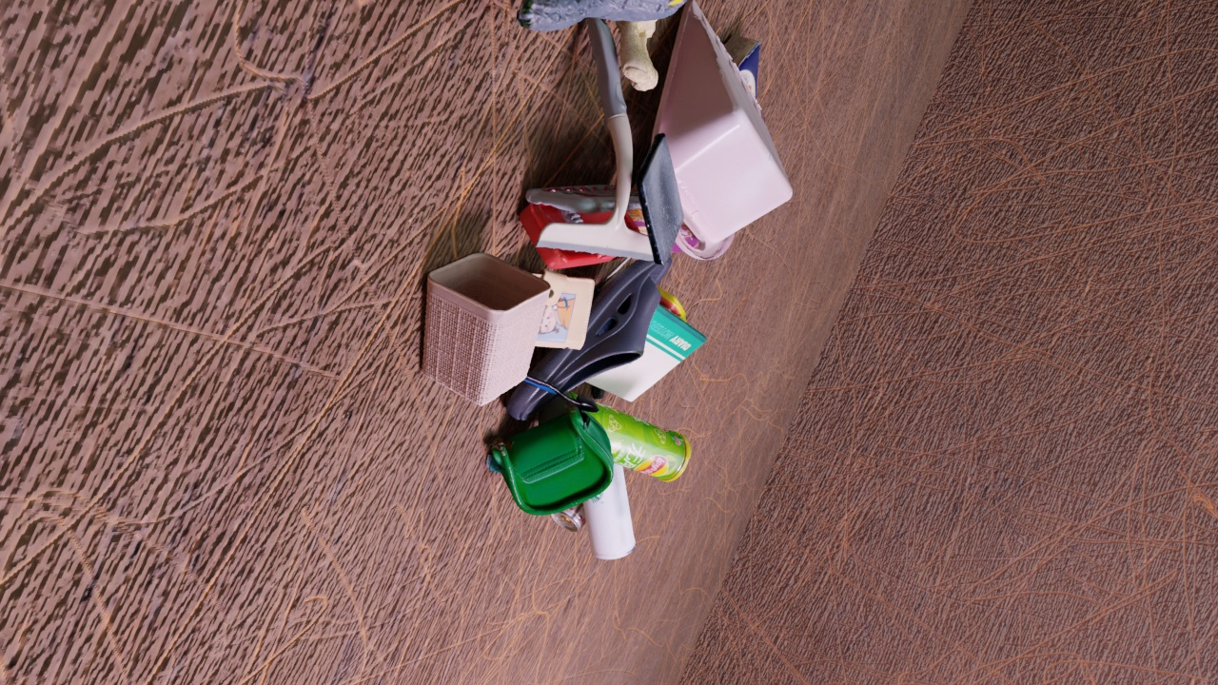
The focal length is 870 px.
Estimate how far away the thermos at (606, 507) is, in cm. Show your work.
Opposite edges: (614, 464), (628, 555)
Actual span across the view ≈ 13.0 cm
Apparent span = sqrt((628 - 614)^2 + (555 - 464)^2) = 92 px
Distance from the camera = focal length * actual span / apparent span = 870 * 13.0 / 92 = 122.9 cm
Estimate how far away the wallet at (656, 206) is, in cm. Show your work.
Opposite edges: (664, 134), (656, 264)
Actual span across the view ≈ 13.4 cm
Apparent span = sqrt((664 - 656)^2 + (264 - 134)^2) = 130 px
Distance from the camera = focal length * actual span / apparent span = 870 * 13.4 / 130 = 89.7 cm
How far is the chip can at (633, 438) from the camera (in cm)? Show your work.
Opposite edges: (588, 415), (691, 453)
Actual span across the view ≈ 14.6 cm
Apparent span = sqrt((691 - 588)^2 + (453 - 415)^2) = 110 px
Distance from the camera = focal length * actual span / apparent span = 870 * 14.6 / 110 = 115.5 cm
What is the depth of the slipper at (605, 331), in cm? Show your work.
Opposite edges: (669, 258), (526, 421)
Actual span across the view ≈ 25.8 cm
Apparent span = sqrt((669 - 526)^2 + (421 - 258)^2) = 217 px
Distance from the camera = focal length * actual span / apparent span = 870 * 25.8 / 217 = 103.4 cm
